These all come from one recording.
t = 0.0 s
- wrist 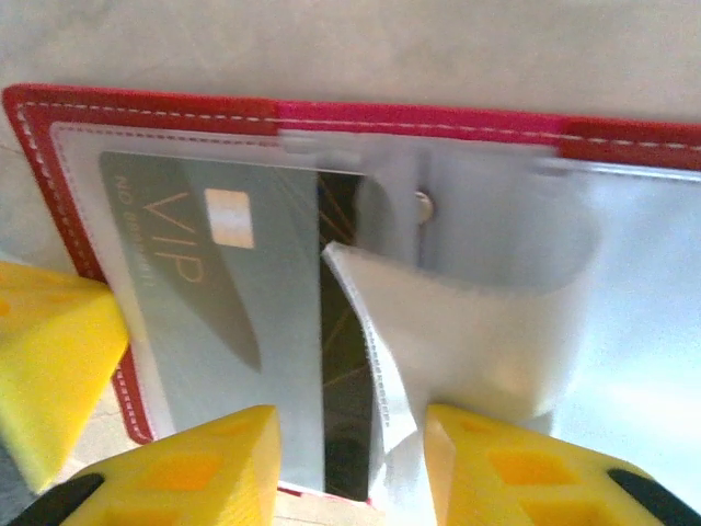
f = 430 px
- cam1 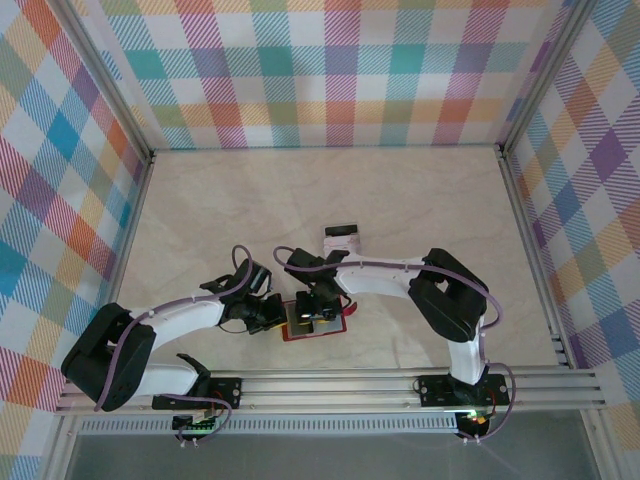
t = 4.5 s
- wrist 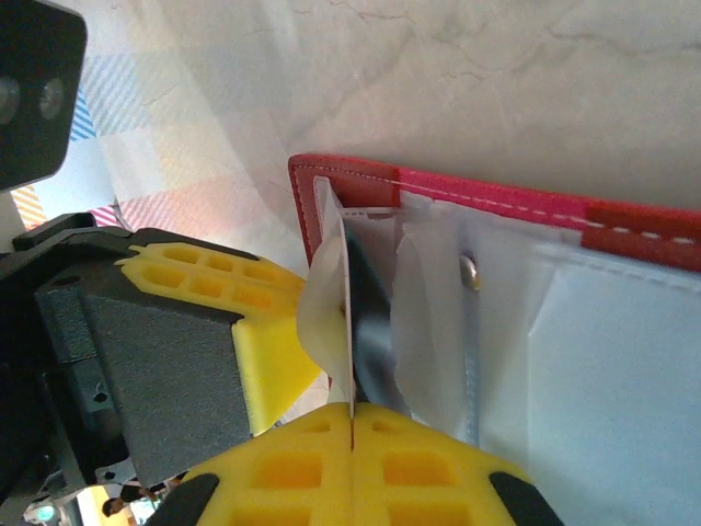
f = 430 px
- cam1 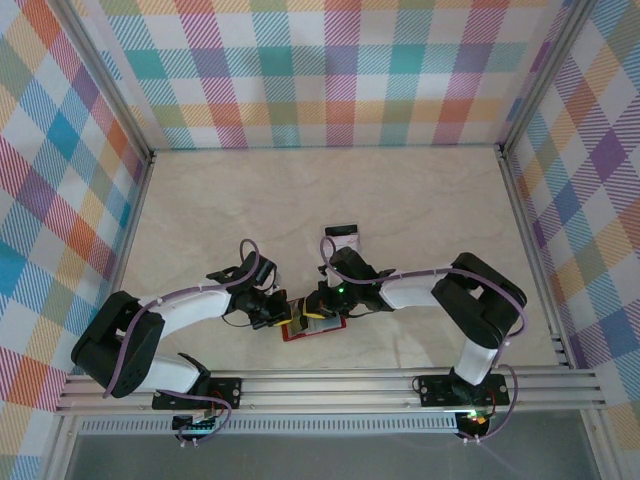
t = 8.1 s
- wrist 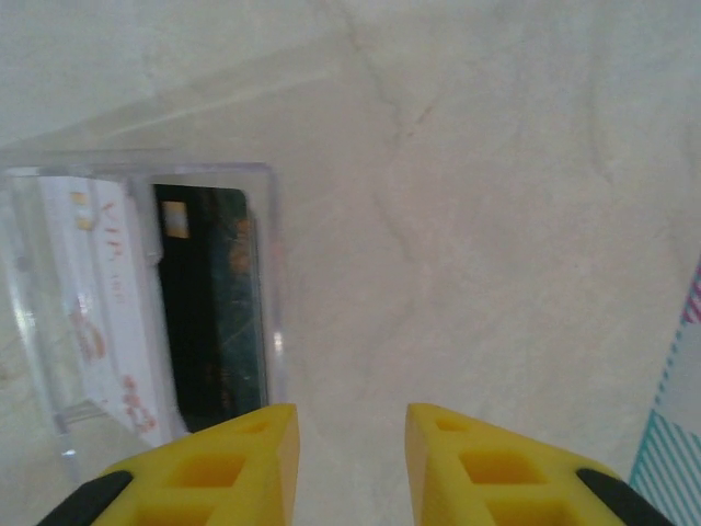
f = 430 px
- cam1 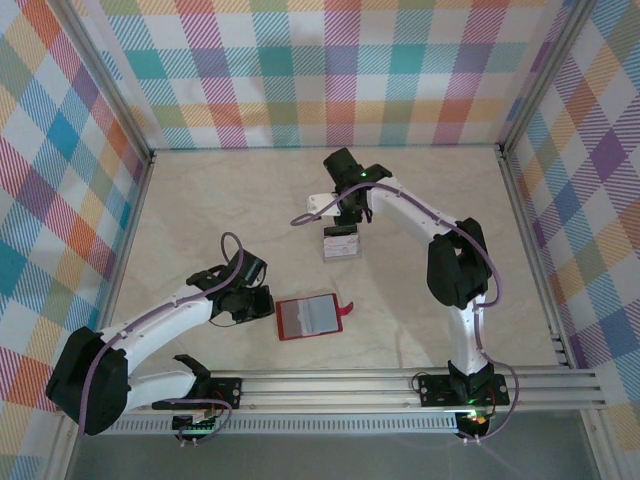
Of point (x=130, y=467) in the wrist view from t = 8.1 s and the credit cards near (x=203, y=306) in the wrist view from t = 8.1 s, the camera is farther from the credit cards near (x=203, y=306) in the wrist view from t = 8.1 s.
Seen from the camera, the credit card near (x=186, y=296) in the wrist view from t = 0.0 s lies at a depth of 3.8 in.
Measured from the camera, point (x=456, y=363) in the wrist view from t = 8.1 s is 9.7 in away.
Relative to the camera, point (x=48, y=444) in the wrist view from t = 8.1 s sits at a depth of 6.8 in.
